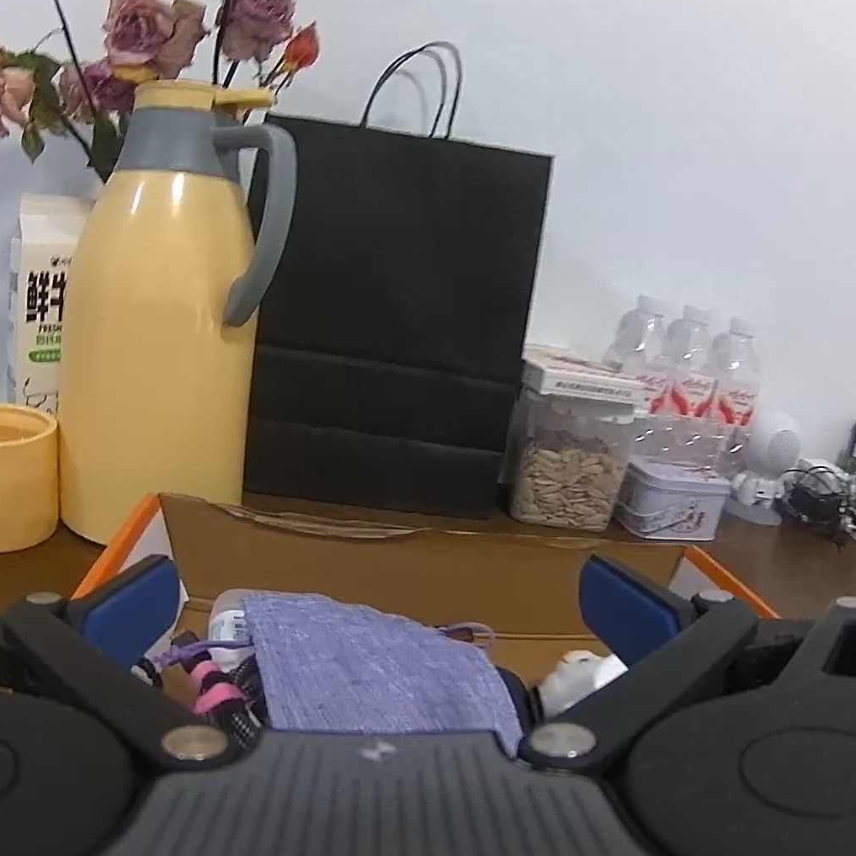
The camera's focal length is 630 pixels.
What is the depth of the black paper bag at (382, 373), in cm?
54.8
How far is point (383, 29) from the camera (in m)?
0.568
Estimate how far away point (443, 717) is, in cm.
20.2
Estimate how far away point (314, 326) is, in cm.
52.9
